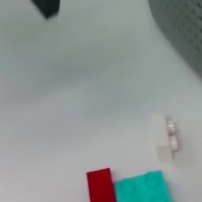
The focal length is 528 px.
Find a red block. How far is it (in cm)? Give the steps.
Position in the image: (101, 200)
Endpoints: (89, 200), (114, 198)
Size in the image = sqrt((114 - 89)^2 + (200 - 198)^2) = 25 px
Actual size ≈ 1.6 cm
Distance = focal length * actual size / size in the image = 528 * 1.6 / 25 = 33.8 cm
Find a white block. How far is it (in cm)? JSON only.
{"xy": [164, 136], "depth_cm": 34.8}
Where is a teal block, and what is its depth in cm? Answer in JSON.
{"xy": [145, 200], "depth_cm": 31.5}
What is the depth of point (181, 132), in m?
0.367
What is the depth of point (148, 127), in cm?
37.9
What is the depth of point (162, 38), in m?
0.464
